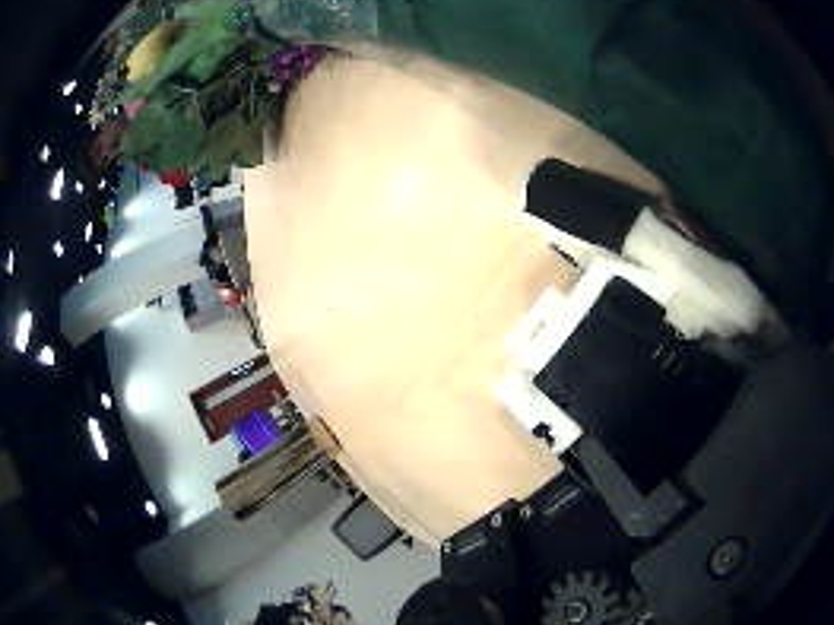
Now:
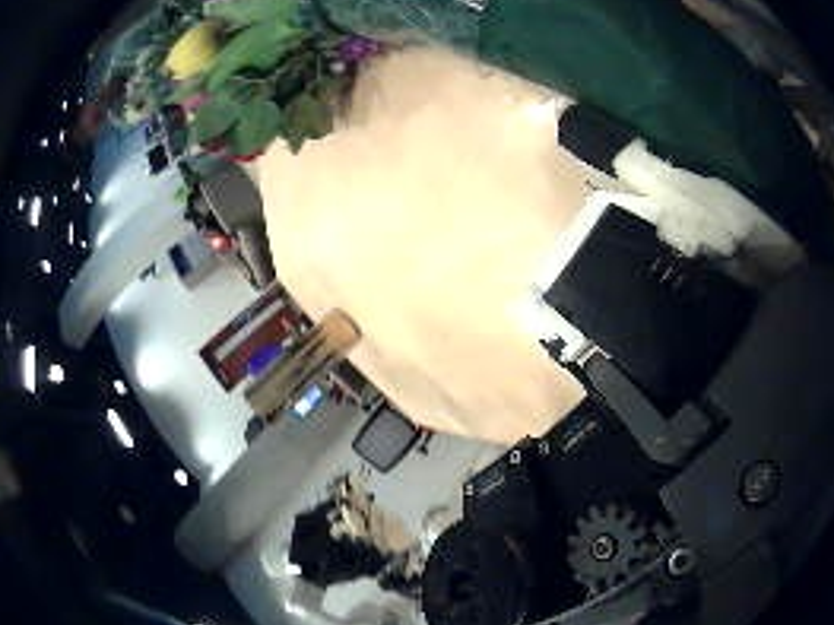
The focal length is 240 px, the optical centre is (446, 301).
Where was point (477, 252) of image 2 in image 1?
[432, 455]
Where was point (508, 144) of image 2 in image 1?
[455, 391]
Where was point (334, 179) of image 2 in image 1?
[304, 323]
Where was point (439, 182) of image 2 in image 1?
[389, 387]
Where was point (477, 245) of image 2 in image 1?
[432, 451]
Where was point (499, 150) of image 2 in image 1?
[445, 392]
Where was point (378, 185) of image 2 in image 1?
[338, 355]
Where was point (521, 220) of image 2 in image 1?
[473, 456]
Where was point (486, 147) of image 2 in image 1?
[431, 383]
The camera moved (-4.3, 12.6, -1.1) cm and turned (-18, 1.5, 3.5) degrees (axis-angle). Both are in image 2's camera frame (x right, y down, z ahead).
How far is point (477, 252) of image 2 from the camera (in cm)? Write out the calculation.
In image 1: (432, 455)
Lens distortion: too large to triangulate
Depth ≈ 24.4 cm
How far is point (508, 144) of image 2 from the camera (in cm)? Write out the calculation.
In image 1: (455, 391)
Lens distortion: too large to triangulate
Depth ≈ 15.7 cm
